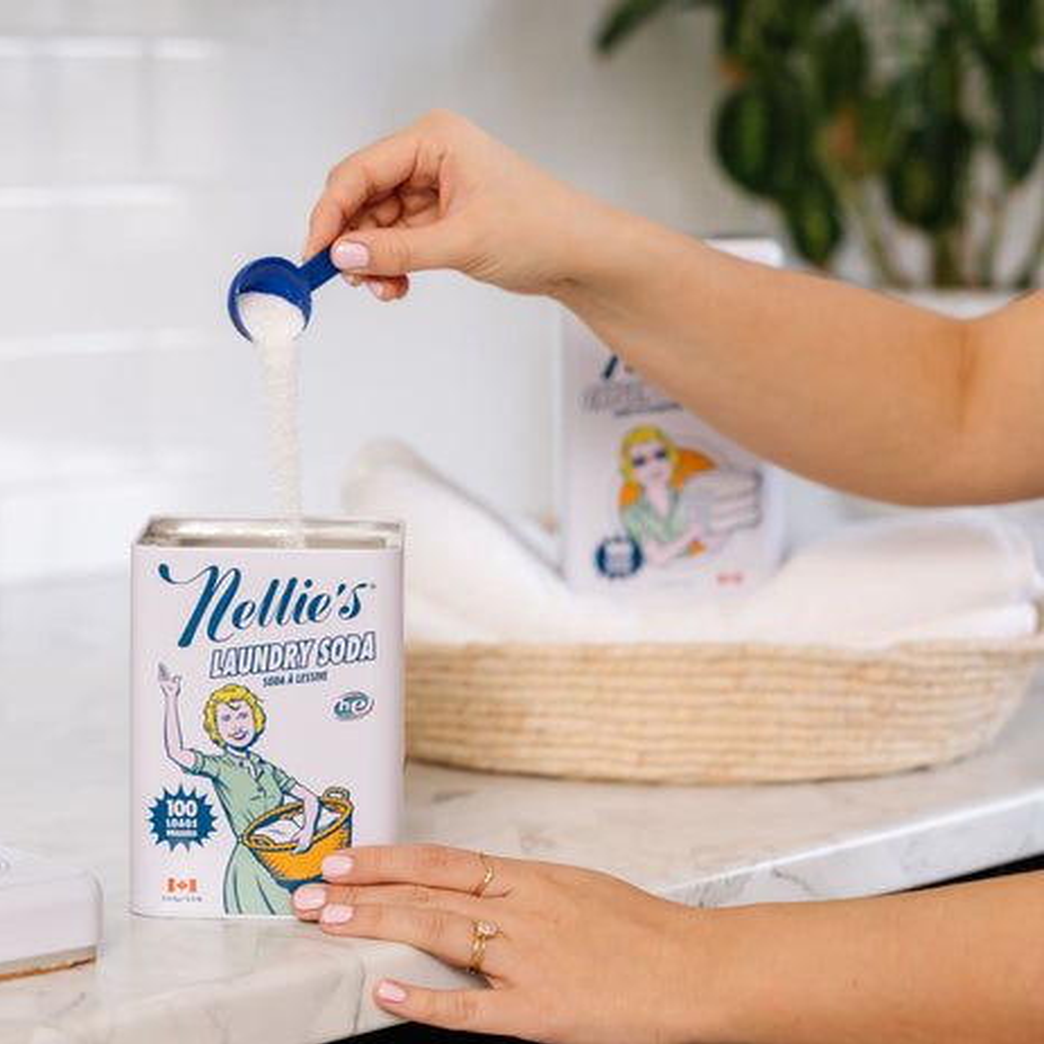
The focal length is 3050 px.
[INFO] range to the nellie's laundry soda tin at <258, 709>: 1.36 m.
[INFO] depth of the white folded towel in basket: 1.60 m.
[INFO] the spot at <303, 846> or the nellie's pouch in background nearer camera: The spot at <303, 846>.
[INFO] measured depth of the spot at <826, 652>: 1.56 m.
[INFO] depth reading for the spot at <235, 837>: 1.36 m.
